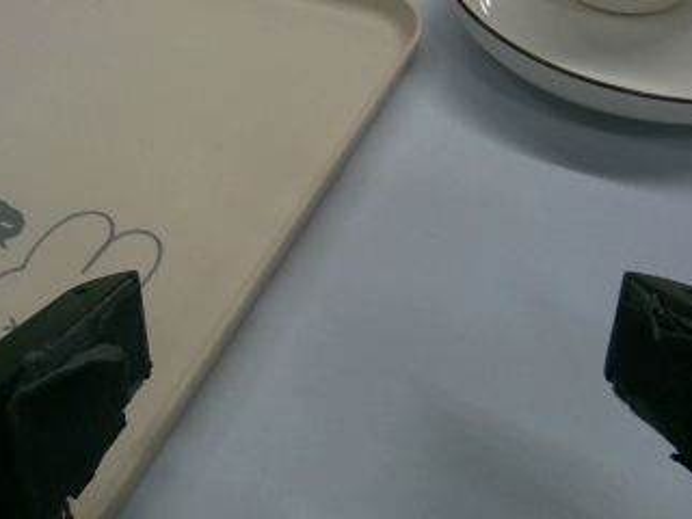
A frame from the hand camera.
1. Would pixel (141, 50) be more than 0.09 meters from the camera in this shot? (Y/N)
Y
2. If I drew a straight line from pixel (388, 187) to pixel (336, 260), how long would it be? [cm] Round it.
4
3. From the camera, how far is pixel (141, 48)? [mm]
229
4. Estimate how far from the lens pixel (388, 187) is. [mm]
180
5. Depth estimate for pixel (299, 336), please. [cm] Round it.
15
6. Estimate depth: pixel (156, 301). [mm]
155
